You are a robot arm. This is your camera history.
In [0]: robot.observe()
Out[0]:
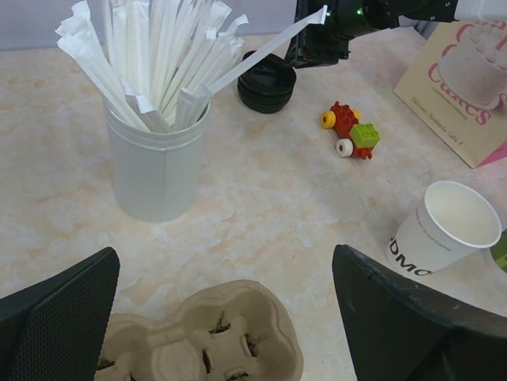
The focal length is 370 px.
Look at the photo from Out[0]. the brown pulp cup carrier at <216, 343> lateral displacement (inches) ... left by 0.3
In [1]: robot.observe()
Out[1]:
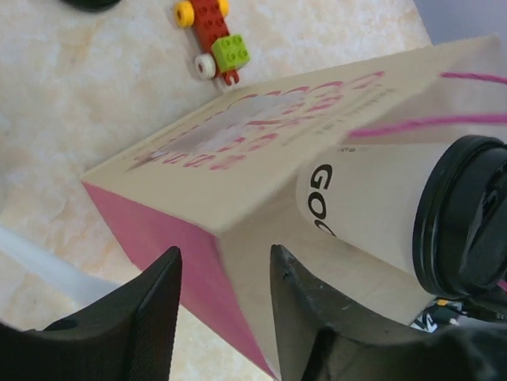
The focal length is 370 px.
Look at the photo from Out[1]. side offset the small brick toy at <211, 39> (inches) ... left by 0.6
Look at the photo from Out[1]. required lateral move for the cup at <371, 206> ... right
